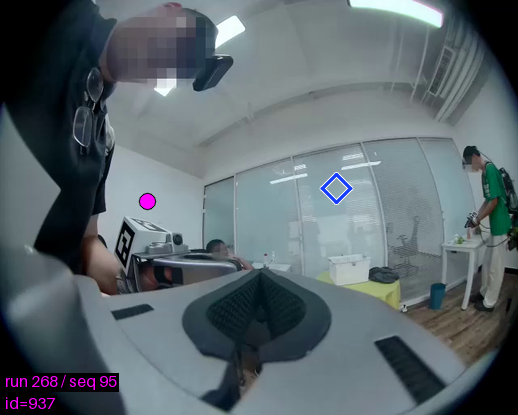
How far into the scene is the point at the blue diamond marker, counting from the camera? The distance from the camera to the point at the blue diamond marker is 5 feet.
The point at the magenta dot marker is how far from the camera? The camera sees the point at the magenta dot marker at a depth of 5 feet.
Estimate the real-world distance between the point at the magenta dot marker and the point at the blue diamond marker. Measured point to point, the point at the magenta dot marker and the point at the blue diamond marker are 10 feet apart.
